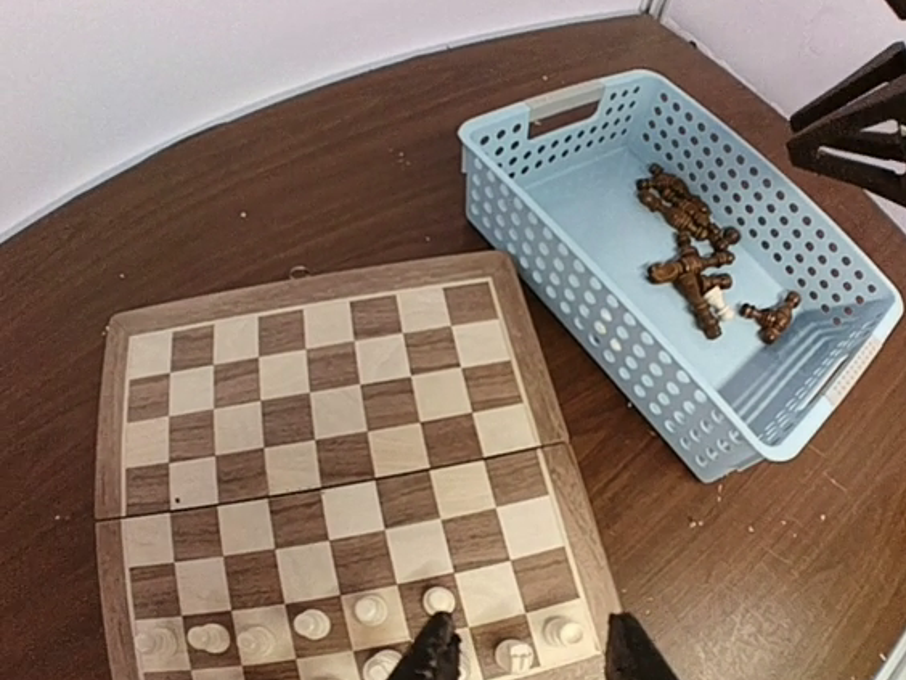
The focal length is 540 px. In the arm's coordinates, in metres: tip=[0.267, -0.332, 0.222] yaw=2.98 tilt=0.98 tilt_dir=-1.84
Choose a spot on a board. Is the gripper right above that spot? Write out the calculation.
Board: pixel (318, 441)
Going straight down, the gripper lands at: (476, 645)
Offset right in the picture ≈ -0.094 m
Offset up in the picture ≈ 0.103 m
Picture right, in the arm's axes = (cos(yaw), sin(yaw)) = (cos(2.98), sin(2.98)) = (-0.987, 0.161)
Picture up, in the arm's axes = (-sin(yaw), cos(yaw)) = (-0.161, -0.987)
Move = offset right * picture right + offset up * picture up = -0.094 * (-0.987, 0.161) + 0.103 * (-0.161, -0.987) = (0.076, -0.117) m
Target = tip + move = (0.267, -0.332) + (0.076, -0.117) = (0.343, -0.449) m
Distance to move = sqrt(0.076^2 + (-0.117)^2) = 0.140 m
Lined up (within 0.02 m)? 0.140 >= 0.02, so no
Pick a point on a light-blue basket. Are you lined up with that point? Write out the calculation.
Light-blue basket: pixel (694, 376)
Going straight down, the gripper lands at: (476, 645)
Offset right in the picture ≈ 0.105 m
Offset up in the picture ≈ 0.131 m
Picture right, in the arm's axes = (cos(yaw), sin(yaw)) = (cos(2.98), sin(2.98)) = (-0.987, 0.161)
Picture up, in the arm's axes = (-sin(yaw), cos(yaw)) = (-0.161, -0.987)
Move = offset right * picture right + offset up * picture up = 0.105 * (-0.987, 0.161) + 0.131 * (-0.161, -0.987) = (-0.125, -0.112) m
Target = tip + move = (0.267, -0.332) + (-0.125, -0.112) = (0.142, -0.444) m
Distance to move = sqrt((-0.125)^2 + (-0.112)^2) = 0.168 m
Lined up (within 0.02 m)? 0.168 >= 0.02, so no
